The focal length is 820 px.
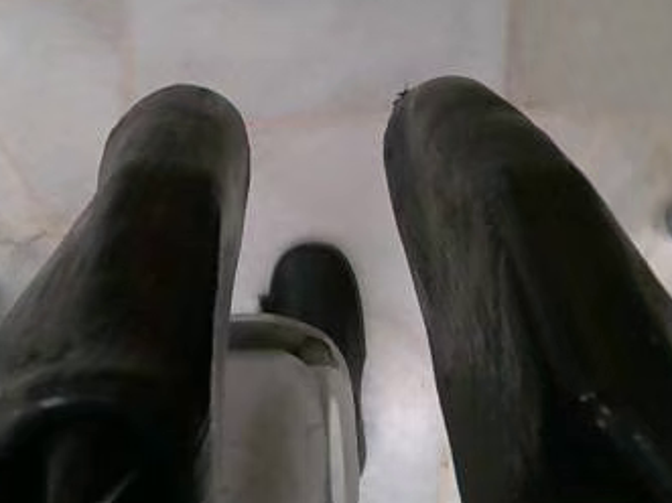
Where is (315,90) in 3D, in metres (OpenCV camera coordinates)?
(-0.015, -0.119, 0.596)

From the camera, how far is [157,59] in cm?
59.3

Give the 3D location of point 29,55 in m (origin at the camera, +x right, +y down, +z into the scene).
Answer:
(-0.228, -0.146, 0.594)

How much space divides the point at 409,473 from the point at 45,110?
0.39m

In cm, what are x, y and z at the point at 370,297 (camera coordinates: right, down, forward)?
(2.5, 3.3, 61.8)

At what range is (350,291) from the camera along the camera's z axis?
606 millimetres

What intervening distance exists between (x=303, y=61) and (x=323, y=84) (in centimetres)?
2.2

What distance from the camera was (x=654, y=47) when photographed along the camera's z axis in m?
0.60

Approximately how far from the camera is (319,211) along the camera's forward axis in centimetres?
60.8

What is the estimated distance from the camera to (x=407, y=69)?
1.952 ft

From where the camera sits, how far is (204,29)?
0.59 meters

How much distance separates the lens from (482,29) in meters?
0.59

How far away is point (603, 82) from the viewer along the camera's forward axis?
23.61 inches

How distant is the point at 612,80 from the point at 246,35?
0.882 feet

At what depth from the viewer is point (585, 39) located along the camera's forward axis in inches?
23.43
